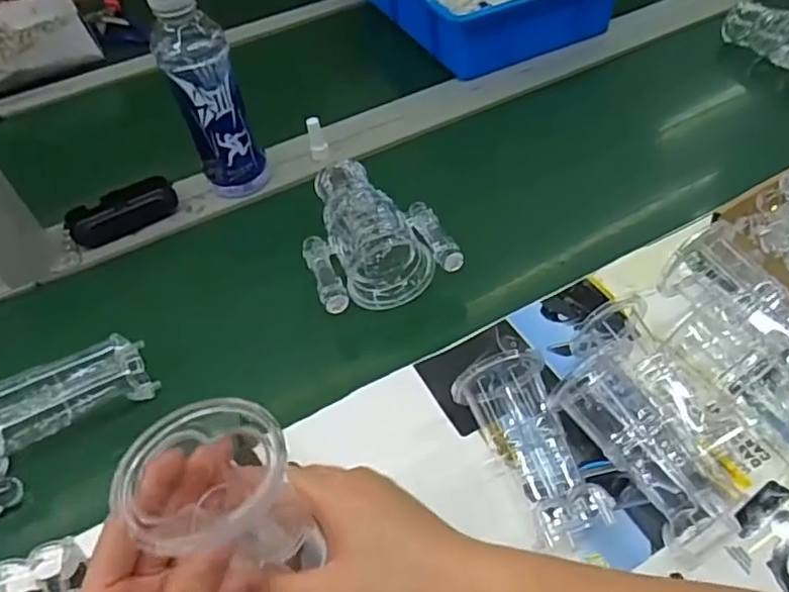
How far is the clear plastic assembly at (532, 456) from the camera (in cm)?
44.7
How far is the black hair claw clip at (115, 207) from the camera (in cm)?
68.9
